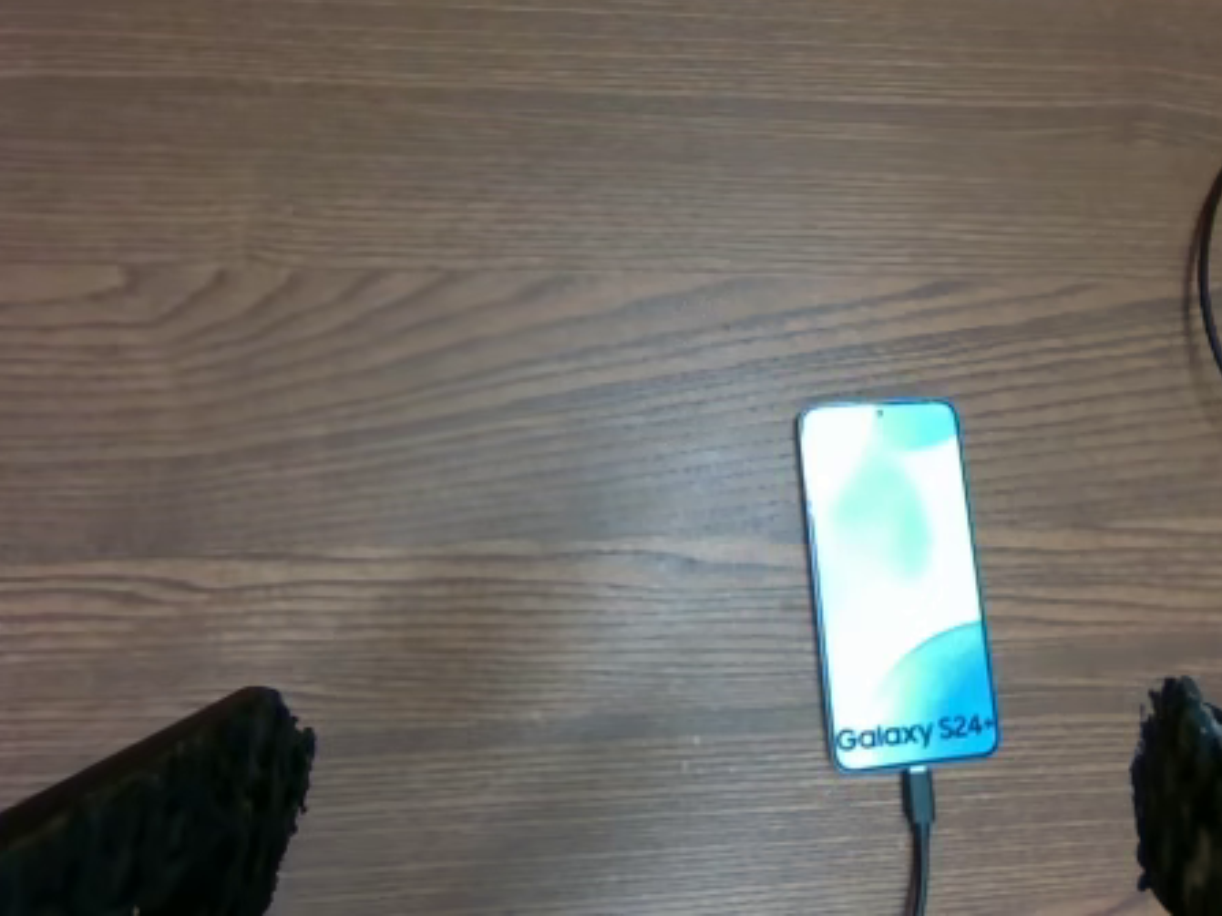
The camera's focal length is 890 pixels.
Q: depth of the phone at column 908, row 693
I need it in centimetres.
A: About 38.0 centimeters from the camera.
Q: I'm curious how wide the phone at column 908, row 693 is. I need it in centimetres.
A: I'd say 7.3 centimeters.
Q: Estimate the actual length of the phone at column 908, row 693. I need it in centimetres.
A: 15.8 centimeters or so.
